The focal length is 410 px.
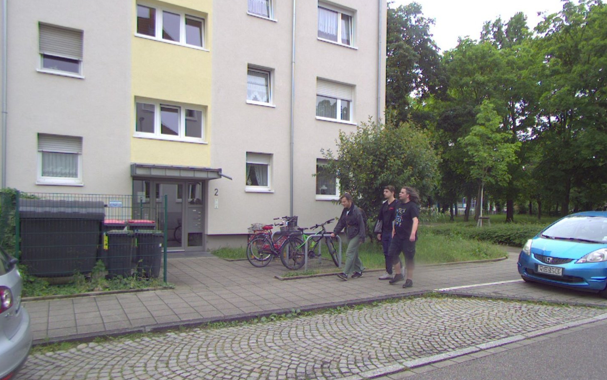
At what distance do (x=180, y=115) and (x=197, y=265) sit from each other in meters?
5.17

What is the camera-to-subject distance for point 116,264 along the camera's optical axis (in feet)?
23.2

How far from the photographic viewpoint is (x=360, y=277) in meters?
8.43

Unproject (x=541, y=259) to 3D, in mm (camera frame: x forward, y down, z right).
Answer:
(7760, 1266, 4494)

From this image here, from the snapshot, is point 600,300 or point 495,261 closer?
point 600,300

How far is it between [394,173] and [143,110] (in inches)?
434

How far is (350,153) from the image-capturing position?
38.9 feet

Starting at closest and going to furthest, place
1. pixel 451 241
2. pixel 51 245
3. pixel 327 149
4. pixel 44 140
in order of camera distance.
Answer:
pixel 51 245
pixel 44 140
pixel 451 241
pixel 327 149

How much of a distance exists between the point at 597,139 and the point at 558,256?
19.2m

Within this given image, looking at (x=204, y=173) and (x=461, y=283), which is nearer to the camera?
(x=461, y=283)

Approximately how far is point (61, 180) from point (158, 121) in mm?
4663

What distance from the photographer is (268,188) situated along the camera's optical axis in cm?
1375

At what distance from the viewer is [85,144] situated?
11048 millimetres

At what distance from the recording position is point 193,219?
12.8 metres

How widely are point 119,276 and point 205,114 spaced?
683 cm

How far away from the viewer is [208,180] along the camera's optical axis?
12734 millimetres

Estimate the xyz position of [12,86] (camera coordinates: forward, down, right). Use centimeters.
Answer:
(1027, -245, -717)

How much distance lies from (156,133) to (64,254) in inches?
244

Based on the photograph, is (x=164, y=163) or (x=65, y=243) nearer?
(x=65, y=243)

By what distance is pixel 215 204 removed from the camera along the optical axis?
42.1ft

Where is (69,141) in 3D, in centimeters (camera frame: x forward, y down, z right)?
(1105, -125, -623)

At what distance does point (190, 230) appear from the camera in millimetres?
12948

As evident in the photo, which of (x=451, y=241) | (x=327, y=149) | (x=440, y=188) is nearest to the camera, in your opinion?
(x=451, y=241)
